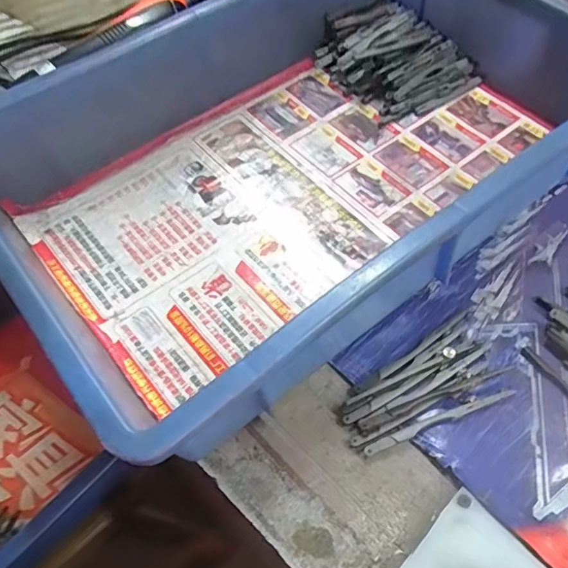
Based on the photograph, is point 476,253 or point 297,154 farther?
point 297,154

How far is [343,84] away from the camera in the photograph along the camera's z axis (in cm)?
47.4

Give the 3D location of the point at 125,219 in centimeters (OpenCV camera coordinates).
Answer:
(-11.9, -4.5, 40.8)

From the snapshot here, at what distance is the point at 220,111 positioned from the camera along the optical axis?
0.47m

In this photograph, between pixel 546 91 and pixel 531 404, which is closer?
pixel 531 404

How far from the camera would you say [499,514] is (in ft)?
0.78

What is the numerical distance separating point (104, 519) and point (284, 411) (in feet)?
0.85

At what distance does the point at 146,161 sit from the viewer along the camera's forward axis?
0.45 meters

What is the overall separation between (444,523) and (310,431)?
0.313 ft

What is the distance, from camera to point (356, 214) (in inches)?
15.01

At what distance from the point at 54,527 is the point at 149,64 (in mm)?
381

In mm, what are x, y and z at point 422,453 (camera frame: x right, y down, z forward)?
(84, 102, 268)

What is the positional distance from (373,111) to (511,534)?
365 mm

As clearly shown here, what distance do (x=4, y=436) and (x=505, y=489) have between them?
0.49 m

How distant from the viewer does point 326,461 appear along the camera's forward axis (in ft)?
0.90

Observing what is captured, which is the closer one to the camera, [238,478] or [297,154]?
[238,478]

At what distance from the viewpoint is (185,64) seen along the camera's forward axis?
472mm

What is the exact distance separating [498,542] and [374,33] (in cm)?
44.2

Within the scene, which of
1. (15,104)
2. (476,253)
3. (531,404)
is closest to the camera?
(531,404)

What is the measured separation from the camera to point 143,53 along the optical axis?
17.00 inches

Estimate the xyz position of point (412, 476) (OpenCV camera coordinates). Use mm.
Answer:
(76, 114, 263)

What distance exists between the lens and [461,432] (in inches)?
10.68

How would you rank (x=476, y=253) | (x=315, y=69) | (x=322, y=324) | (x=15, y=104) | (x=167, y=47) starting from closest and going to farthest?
(x=322, y=324) → (x=476, y=253) → (x=15, y=104) → (x=167, y=47) → (x=315, y=69)
